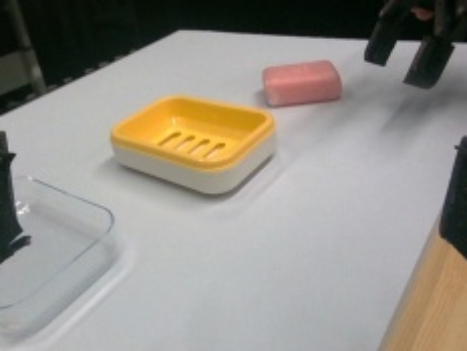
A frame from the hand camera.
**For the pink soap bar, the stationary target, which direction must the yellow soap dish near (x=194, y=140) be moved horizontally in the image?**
right

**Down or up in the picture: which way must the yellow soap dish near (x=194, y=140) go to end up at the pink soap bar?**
up

